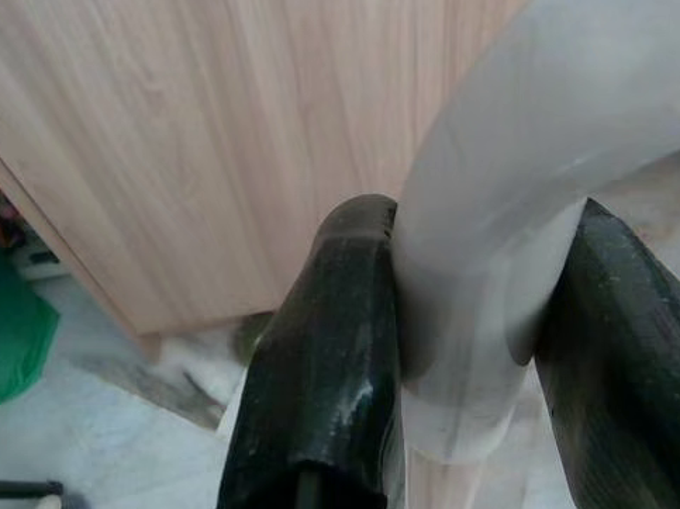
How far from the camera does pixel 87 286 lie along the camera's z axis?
2.346 feet

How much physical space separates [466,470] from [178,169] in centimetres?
53.3

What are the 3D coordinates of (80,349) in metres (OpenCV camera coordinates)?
(-0.405, 0.148, 0.941)

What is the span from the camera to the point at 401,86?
556 millimetres

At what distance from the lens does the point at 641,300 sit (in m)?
0.059

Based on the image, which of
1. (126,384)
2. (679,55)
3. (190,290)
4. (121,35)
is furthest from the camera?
(126,384)

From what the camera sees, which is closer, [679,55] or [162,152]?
[679,55]

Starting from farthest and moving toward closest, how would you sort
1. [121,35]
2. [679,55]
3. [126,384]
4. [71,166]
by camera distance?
[126,384], [71,166], [121,35], [679,55]

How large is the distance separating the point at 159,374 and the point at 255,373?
89.6 cm

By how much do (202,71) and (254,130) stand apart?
0.080m

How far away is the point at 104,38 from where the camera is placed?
47.9 cm

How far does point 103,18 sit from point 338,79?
20.5 cm

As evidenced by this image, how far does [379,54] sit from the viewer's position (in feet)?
1.721

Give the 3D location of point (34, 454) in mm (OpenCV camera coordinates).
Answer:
(-428, 281, 858)

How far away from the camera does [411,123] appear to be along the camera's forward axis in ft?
1.948

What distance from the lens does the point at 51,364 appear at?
0.931 meters

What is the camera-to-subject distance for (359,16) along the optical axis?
0.492 metres

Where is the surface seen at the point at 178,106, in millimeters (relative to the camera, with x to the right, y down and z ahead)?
(-150, -139, 538)

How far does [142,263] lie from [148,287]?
0.047 metres

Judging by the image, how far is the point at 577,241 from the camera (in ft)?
0.222

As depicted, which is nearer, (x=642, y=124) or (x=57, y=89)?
(x=642, y=124)

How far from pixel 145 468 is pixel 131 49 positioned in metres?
0.582
